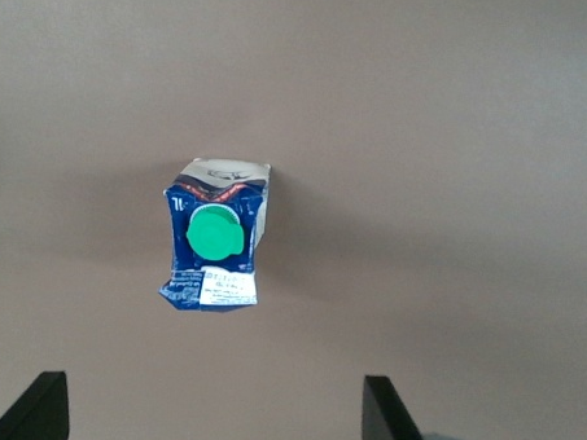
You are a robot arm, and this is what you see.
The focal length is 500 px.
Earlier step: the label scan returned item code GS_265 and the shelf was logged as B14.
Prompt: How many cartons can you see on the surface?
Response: Just one

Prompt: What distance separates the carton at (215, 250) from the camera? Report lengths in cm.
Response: ~29.1 centimeters

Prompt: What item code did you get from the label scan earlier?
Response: GS_265

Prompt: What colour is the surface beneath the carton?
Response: The surface is a greyish beige.

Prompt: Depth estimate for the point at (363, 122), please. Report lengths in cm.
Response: ~48.4 centimeters

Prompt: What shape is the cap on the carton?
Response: The cap is round, with a small tab sticking out at one side.

